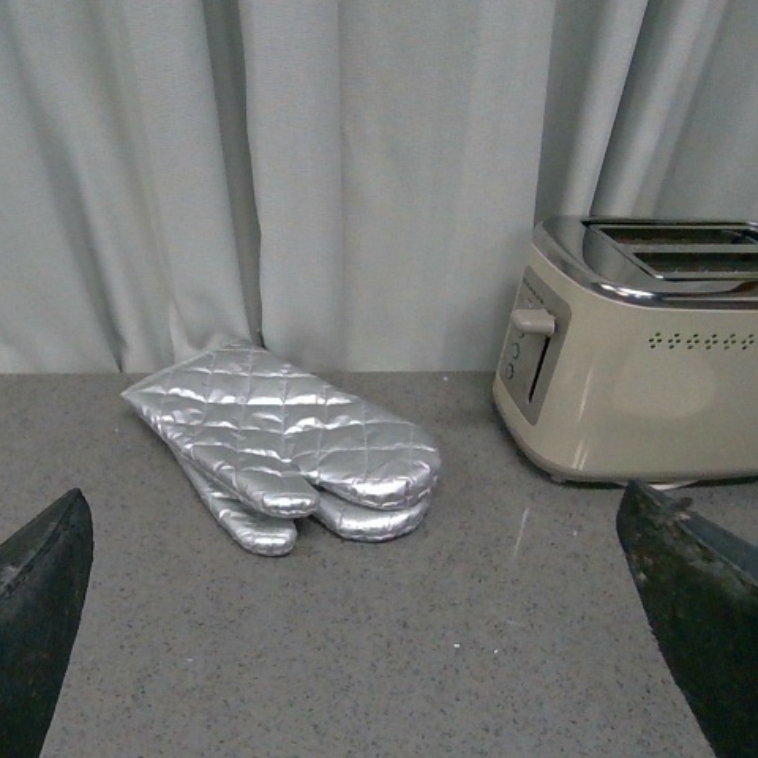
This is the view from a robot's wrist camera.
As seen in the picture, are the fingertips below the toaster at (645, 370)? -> yes
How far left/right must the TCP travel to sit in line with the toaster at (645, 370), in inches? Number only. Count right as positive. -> 9.9
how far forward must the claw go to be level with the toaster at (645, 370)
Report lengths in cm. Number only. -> 32.5
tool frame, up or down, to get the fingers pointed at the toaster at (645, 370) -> down
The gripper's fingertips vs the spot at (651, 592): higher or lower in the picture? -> higher
